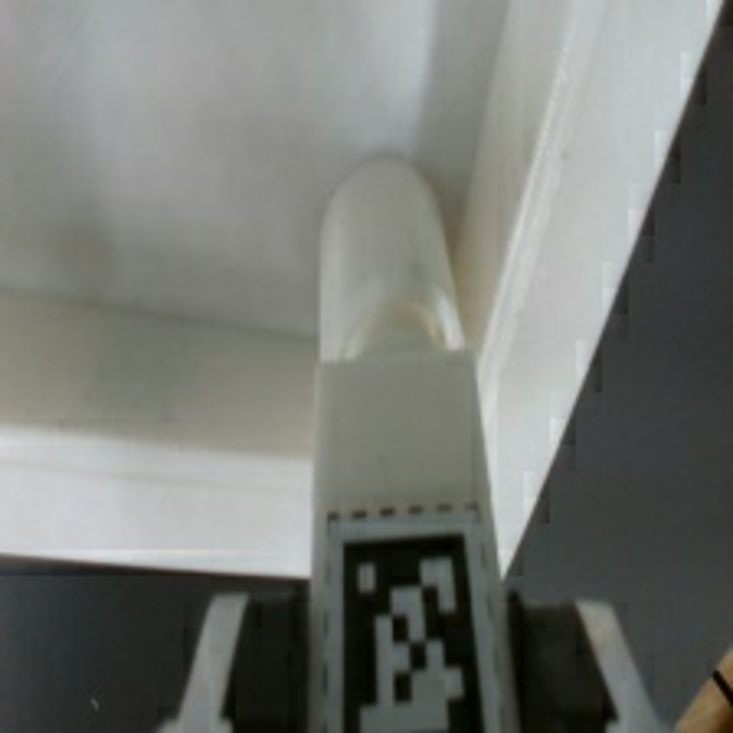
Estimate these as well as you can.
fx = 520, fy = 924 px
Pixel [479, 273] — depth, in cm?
12 cm.
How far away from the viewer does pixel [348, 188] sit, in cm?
12 cm.
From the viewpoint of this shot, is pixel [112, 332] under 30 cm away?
Yes.
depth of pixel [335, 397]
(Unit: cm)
8 cm.
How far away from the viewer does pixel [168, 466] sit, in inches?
5 in.
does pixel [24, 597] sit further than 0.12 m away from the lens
Yes.
